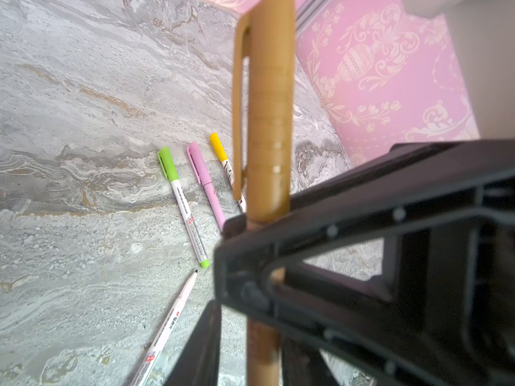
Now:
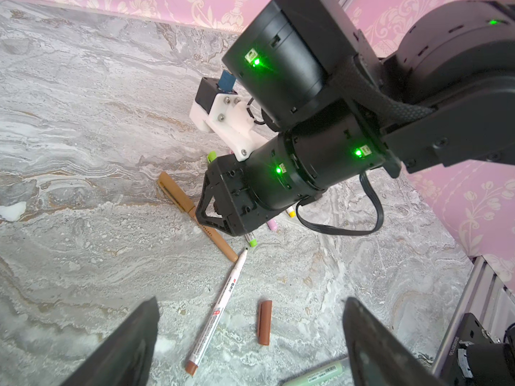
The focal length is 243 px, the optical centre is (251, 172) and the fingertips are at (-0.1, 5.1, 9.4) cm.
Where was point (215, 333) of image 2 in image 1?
[147, 383]
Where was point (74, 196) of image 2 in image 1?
out of view
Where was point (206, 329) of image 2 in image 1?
[135, 382]
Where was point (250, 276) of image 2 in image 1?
[197, 304]
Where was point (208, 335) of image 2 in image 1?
out of view
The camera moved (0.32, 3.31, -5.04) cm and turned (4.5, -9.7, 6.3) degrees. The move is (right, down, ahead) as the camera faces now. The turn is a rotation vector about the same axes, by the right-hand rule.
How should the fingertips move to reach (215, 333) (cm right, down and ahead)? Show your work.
Same point in image 1: (147, 383)
Lens distortion: small
With the camera's turn undone = (147, 383) rotated by (-4.5, 9.7, -6.3) degrees = (212, 415)
Parallax in y = 415 - 333 = 82 px
Pixels from centre = 415 - 172 = 243 px
Depth = (focal length · move down - pixels from centre · move ahead) / parallax = (243 · 3.31 - 243 · (-5.04)) / 82 = (804.33 - (-1224.72)) / 82 = 2029.05 / 82 = 24.7 cm
Right of the camera ≈ -3.6 cm
Down from the camera ≈ 15.4 cm
Offset = (right, down, depth) - fingertips = (-3.6, 15.4, 24.7) - (-0.1, 5.1, 9.4) = (-3.5, 10.3, 15.3) cm
Is that point where the fingertips would close? no
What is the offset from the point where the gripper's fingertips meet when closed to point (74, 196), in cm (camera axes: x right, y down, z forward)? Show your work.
Same point in image 1: out of view, so can't triangulate
Estimated depth ≈ 25.8 cm
Right of the camera ≈ -18.7 cm
Down from the camera ≈ 2.4 cm
Offset = (right, down, depth) - fingertips = (-18.7, 2.4, 25.8) - (-0.1, 5.1, 9.4) = (-18.6, -2.7, 16.4) cm
Is that point where the fingertips would close? no
